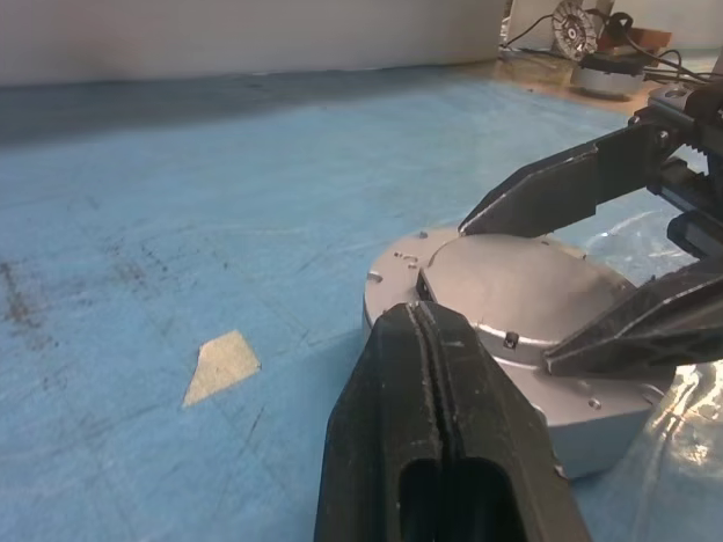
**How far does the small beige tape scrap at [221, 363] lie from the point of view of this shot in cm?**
Approx. 15.8 centimeters

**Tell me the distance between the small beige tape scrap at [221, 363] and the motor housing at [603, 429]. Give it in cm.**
Approx. 11.8 centimeters

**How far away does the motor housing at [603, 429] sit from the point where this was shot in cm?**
Approx. 11.2 centimeters

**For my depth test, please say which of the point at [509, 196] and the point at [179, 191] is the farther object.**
The point at [179, 191]

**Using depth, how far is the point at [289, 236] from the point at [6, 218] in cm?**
Approx. 14.4 centimeters

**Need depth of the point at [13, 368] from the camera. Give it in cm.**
Approx. 15.0 centimeters

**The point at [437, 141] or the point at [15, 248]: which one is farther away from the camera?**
The point at [437, 141]

